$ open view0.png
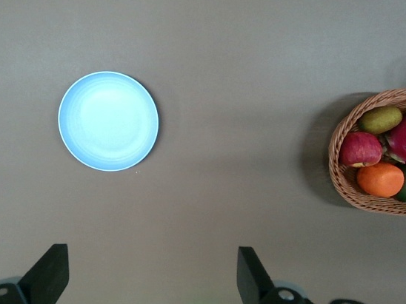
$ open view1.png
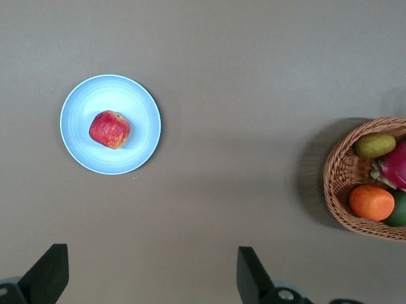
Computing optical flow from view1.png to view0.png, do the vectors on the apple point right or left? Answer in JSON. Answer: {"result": "right"}
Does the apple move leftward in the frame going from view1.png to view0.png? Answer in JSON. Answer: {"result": "no"}
